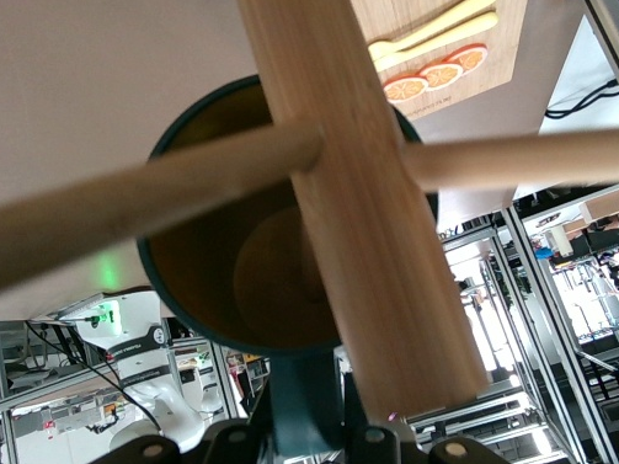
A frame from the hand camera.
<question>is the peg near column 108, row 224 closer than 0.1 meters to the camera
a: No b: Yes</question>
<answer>b: Yes</answer>
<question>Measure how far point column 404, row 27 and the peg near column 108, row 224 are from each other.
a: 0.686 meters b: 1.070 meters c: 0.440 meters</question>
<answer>c: 0.440 meters</answer>
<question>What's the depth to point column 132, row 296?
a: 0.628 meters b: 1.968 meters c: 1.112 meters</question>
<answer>c: 1.112 meters</answer>
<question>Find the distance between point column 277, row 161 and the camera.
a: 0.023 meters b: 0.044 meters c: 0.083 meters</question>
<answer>c: 0.083 meters</answer>
